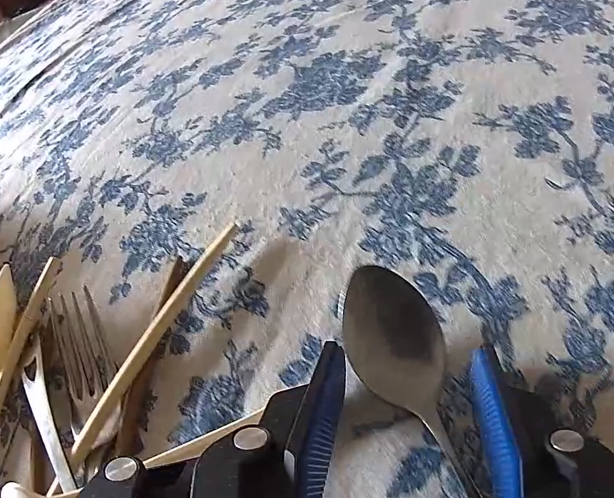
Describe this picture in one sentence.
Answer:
A black gripper with blue pads reaches over a floral tablecloth towards a metal spoon, with forks and wooden sticks lying to the left.
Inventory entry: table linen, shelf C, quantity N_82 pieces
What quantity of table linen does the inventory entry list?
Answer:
N_82 pieces
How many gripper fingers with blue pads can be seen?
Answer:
Two
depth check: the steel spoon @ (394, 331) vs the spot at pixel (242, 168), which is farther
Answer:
spot at pixel (242, 168)
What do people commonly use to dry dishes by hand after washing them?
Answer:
A tea towel
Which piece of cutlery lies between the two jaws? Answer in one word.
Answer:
Spoon
